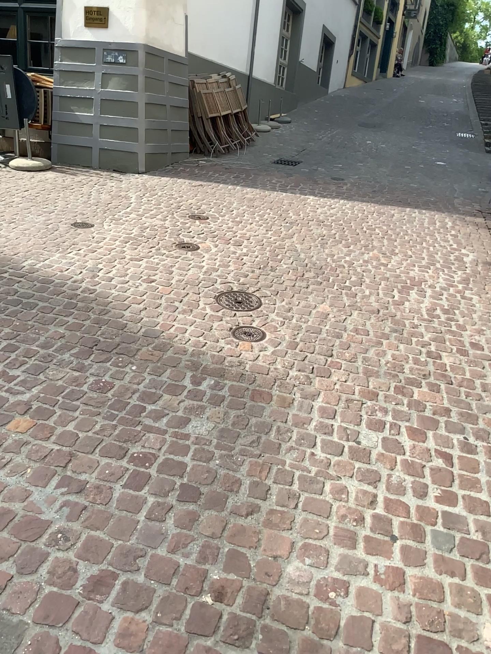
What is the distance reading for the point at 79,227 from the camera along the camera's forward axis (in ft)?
14.9

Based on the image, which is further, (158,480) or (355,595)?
(158,480)

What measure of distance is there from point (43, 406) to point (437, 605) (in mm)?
1691

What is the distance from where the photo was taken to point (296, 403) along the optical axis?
2555 mm

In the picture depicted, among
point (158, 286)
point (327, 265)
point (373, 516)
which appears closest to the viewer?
point (373, 516)

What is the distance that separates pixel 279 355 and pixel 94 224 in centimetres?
245

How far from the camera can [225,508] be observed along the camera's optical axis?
6.33ft

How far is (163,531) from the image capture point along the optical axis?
1812 millimetres

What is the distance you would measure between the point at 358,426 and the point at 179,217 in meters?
3.07

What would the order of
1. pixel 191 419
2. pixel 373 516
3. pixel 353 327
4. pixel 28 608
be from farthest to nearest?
1. pixel 353 327
2. pixel 191 419
3. pixel 373 516
4. pixel 28 608

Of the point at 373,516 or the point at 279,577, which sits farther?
the point at 373,516

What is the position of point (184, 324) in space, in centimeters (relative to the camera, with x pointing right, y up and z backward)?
(-35, -3, -313)

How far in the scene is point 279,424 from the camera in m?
2.41

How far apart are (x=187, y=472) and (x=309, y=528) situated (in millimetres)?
506

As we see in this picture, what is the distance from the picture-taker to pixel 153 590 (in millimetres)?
1616

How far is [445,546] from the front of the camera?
187 cm

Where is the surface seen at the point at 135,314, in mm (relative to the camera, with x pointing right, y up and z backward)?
(-639, 33, -3186)

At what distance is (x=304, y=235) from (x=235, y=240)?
0.68 m

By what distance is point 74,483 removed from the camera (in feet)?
6.45

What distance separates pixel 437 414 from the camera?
2.58 meters

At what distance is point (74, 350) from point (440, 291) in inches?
100

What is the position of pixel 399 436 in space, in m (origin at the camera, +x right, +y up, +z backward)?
(0.68, -0.52, -2.40)

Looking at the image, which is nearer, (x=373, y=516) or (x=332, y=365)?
(x=373, y=516)
